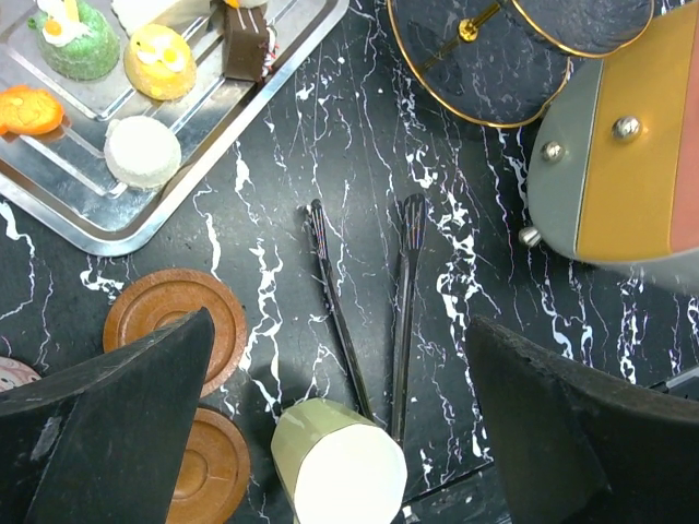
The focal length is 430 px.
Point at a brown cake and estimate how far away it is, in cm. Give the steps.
Position in the image: (246, 49)
Opposite edges: (224, 43), (274, 43)
Span in pixels = 274 - 224 = 50 px
True span ~ 4.1 cm
Distance from the camera = focal length * true span / span in pixels = 430 * 4.1 / 50 = 35.3 cm
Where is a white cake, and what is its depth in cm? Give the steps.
Position in the image: (143, 151)
Opposite edges: (136, 188), (149, 117)
Span in pixels = sqrt((149 - 136)**2 + (188 - 117)**2) = 72 px
True span ~ 5.6 cm
Distance from the camera = focal length * true span / span in pixels = 430 * 5.6 / 72 = 33.4 cm
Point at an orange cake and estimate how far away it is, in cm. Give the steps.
Position in the image: (27, 109)
Opposite edges: (32, 88), (32, 135)
Span in pixels = 135 - 88 = 47 px
True span ~ 3.3 cm
Distance from the camera = focal length * true span / span in pixels = 430 * 3.3 / 47 = 30.2 cm
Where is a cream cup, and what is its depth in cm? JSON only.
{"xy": [340, 471], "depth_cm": 28.4}
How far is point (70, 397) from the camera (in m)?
0.071
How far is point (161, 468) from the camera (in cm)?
10.7
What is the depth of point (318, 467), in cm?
27.8
